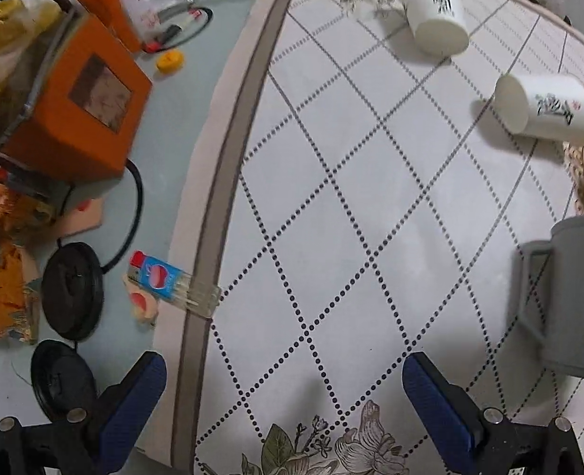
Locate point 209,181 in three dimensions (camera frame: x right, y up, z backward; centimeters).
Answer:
(-6.0, 4.2, -20.7)

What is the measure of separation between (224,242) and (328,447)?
157 millimetres

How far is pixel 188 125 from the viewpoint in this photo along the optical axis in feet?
0.750

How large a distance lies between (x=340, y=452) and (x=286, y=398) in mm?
55

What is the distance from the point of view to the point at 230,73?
9.14 inches

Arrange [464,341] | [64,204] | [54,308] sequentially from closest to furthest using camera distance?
[464,341] < [54,308] < [64,204]

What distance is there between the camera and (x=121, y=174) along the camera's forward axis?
227 mm

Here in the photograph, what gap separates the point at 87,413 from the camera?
57 millimetres

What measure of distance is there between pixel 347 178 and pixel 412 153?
0.055m

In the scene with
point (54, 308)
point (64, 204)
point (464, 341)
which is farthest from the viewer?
point (64, 204)

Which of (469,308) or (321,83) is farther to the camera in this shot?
(321,83)

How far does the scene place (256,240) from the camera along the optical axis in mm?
192

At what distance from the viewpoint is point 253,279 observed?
0.186 meters

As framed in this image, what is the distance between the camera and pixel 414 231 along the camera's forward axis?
0.591 feet

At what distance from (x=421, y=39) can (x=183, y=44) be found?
0.249 m

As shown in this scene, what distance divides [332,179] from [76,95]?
0.203 meters

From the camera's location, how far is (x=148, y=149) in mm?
230

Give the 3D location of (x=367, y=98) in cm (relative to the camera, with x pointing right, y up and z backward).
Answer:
(6.0, 11.2, -20.8)

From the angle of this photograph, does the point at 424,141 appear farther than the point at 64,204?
No

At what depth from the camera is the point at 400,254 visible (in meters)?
0.178

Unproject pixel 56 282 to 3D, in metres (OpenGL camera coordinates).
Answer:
(-0.211, -0.033, -0.195)

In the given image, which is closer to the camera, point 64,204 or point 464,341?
point 464,341

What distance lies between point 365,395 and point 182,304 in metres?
0.136
